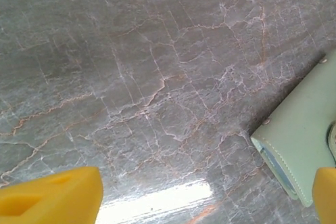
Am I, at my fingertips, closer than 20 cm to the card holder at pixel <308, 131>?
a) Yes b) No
a) Yes
